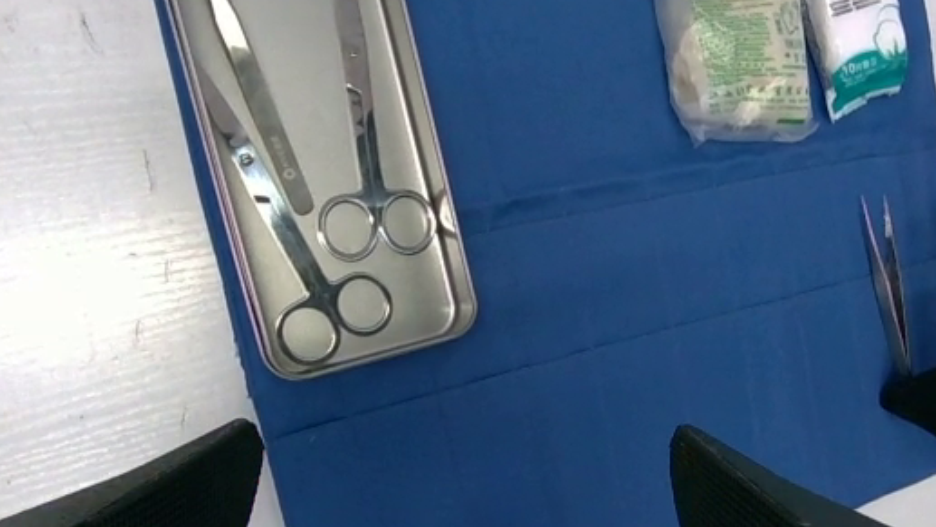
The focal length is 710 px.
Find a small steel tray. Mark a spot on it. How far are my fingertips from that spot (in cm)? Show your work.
Where the fingertips would meet: pixel (461, 438), depth ≈ 14.9 cm
Small steel tray: pixel (353, 272), depth ≈ 31.0 cm
Forward = object depth - fingertip depth = 31.0 - 14.9 = 16.1 cm
Right of the fingertips ≈ -5.4 cm
Down from the fingertips ≈ -5.3 cm
Distance = √(forward² + right² + down²) = √(16.1² + (-5.4)² + (-5.3)²) = 17.8 cm
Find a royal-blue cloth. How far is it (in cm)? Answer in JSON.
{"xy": [475, 484], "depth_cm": 33.2}
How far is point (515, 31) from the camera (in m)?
0.33
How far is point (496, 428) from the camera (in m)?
0.34
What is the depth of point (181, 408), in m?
0.29
